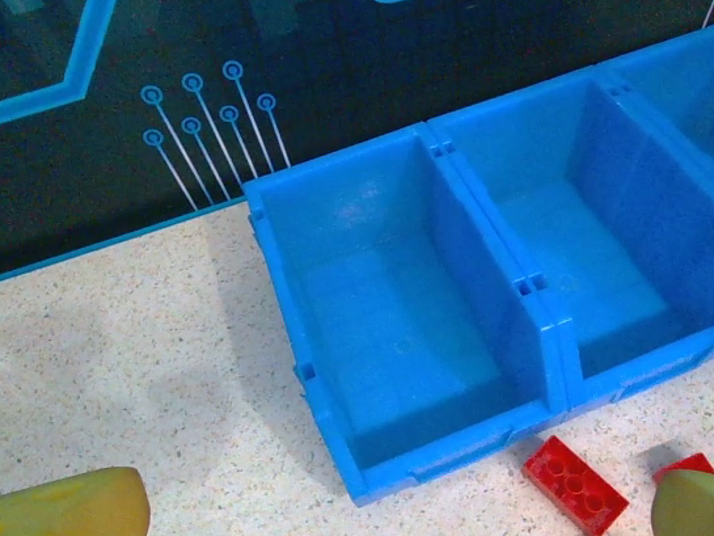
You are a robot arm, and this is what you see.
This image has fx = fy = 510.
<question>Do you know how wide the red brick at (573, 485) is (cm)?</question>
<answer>3.5 cm.</answer>
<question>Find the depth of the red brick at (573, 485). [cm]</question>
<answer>34.2 cm.</answer>
